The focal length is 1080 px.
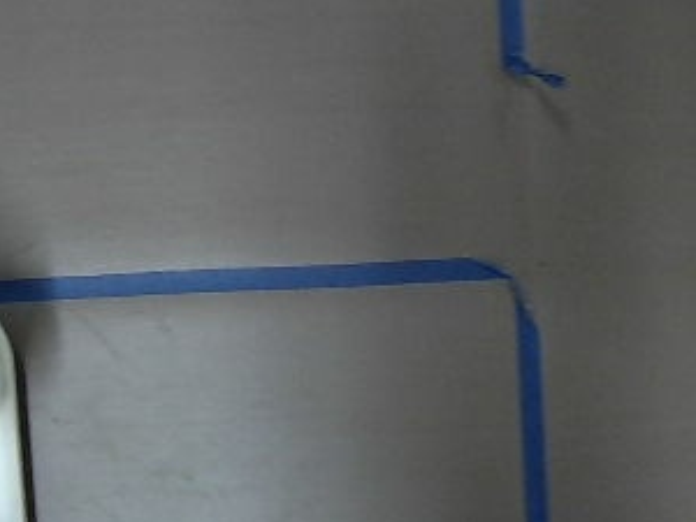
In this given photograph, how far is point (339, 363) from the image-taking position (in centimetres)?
47.0

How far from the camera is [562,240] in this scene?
46.9 centimetres

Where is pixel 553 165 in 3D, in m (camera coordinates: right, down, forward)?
(0.088, -0.041, 0.466)

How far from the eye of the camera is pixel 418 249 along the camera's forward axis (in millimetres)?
468

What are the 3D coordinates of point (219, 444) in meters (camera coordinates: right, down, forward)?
(-0.057, 0.081, 0.472)

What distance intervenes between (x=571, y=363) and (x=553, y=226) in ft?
0.197

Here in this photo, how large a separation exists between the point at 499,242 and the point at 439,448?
94mm

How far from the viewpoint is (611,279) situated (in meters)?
0.471

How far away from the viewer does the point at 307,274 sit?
467 millimetres

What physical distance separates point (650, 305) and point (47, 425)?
0.268m

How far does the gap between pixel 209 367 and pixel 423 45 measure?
16.7 cm

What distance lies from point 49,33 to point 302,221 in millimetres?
136

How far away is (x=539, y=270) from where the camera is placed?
469mm

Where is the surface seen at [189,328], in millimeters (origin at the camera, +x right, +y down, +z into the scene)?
(-69, 29, 468)

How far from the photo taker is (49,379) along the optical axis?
1.538ft

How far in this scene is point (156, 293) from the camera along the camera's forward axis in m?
0.466

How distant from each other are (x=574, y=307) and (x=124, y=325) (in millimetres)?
196

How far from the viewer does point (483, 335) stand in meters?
0.471
